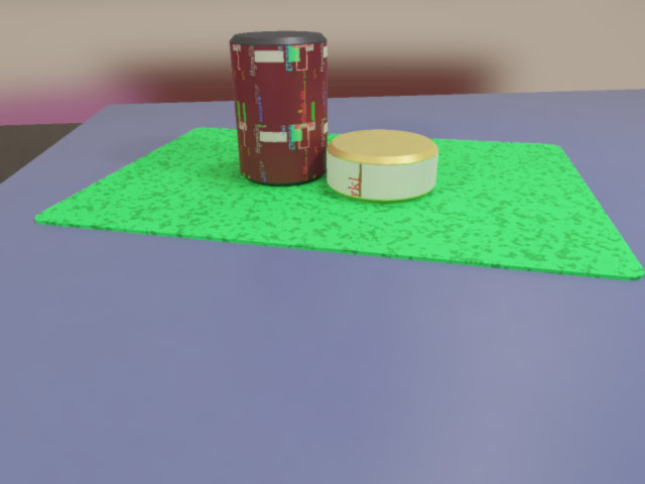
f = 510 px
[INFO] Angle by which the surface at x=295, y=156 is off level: 90°
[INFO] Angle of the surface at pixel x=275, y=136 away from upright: 0°
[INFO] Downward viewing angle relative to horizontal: 26°
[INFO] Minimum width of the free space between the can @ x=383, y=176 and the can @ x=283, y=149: 0.5 centimetres
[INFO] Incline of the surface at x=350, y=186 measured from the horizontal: 90°
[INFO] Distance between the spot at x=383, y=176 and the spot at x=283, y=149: 8.2 centimetres
